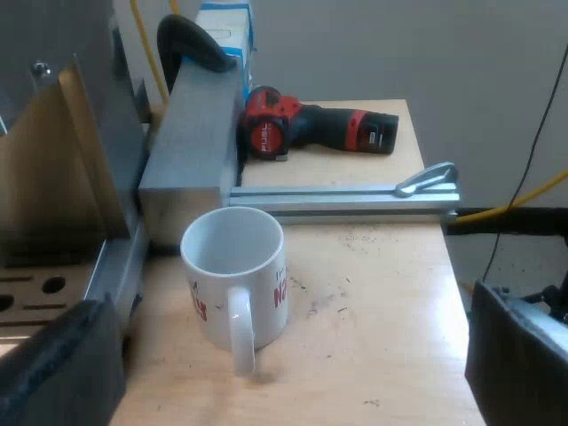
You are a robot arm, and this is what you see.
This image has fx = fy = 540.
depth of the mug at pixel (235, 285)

16.0 inches

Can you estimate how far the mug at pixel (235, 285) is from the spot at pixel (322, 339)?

4.3 inches

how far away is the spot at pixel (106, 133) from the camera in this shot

17.8 inches

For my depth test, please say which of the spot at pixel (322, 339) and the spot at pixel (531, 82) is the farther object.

the spot at pixel (531, 82)

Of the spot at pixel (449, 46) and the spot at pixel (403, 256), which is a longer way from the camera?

the spot at pixel (449, 46)

